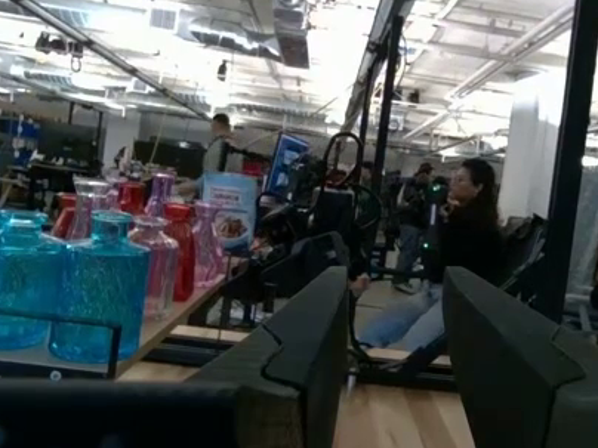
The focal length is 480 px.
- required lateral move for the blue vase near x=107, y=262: left
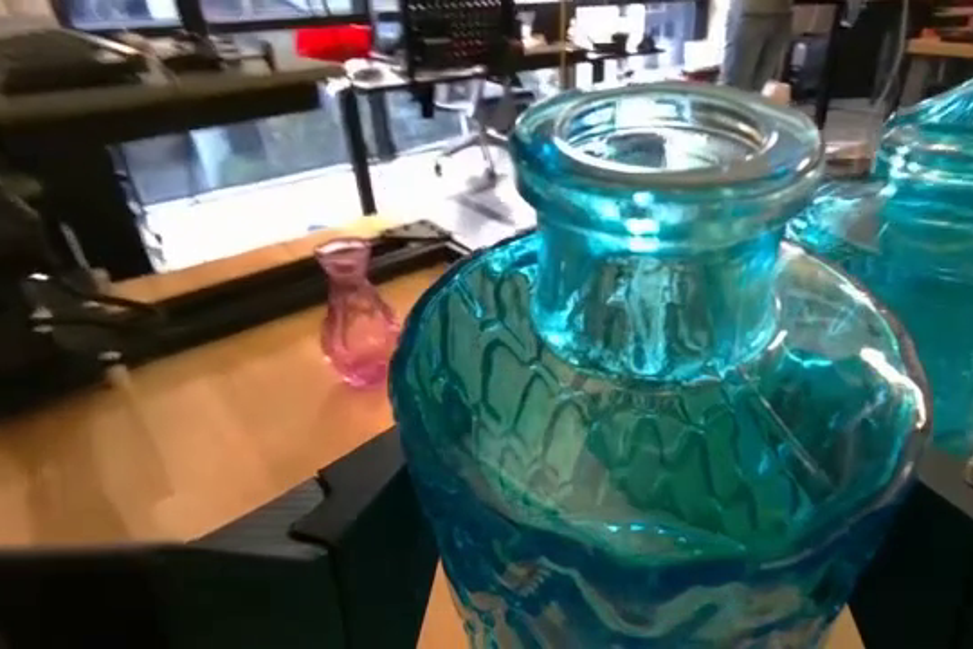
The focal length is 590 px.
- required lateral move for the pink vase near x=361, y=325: left
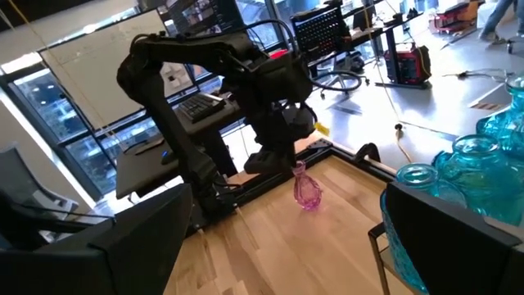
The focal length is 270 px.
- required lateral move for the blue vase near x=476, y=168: right
